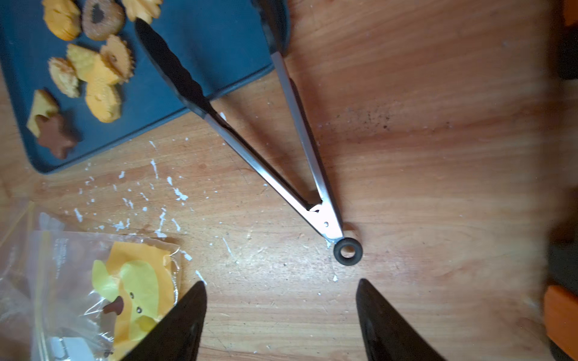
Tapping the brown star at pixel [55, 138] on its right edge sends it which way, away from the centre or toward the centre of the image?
away from the centre

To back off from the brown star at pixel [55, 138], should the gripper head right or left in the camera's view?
right

